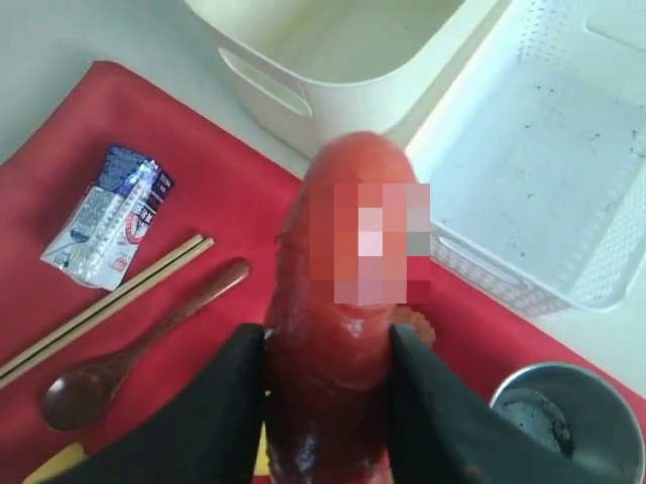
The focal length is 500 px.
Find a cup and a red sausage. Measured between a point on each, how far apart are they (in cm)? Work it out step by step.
Cup: pixel (561, 403), depth: about 31.7 cm
Red sausage: pixel (330, 308), depth: about 9.6 cm
Offset in the image plane: about 18.0 cm
Depth offset = 31.7 - 9.6 = 22.1 cm
Straight-line distance = sqrt(offset in the image plane^2 + depth offset^2) = sqrt(18.0^2 + 22.1^2) = 28.5 cm
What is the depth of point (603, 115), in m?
0.395
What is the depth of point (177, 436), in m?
0.068
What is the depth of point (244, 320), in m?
0.374
